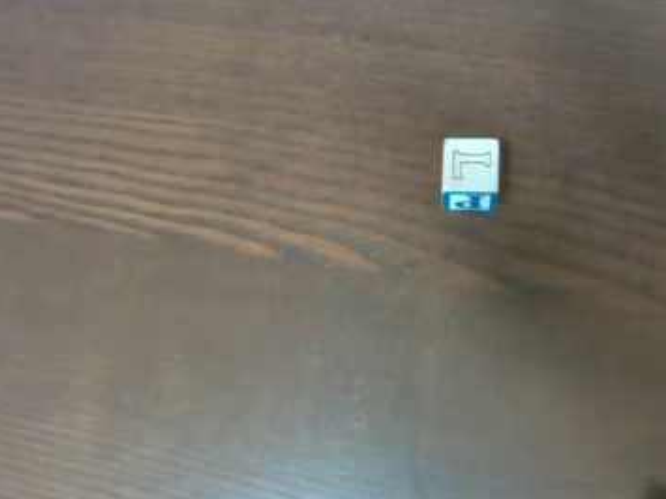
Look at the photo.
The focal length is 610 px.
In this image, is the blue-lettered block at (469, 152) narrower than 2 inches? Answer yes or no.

Yes

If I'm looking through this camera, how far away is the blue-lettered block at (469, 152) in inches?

13 inches

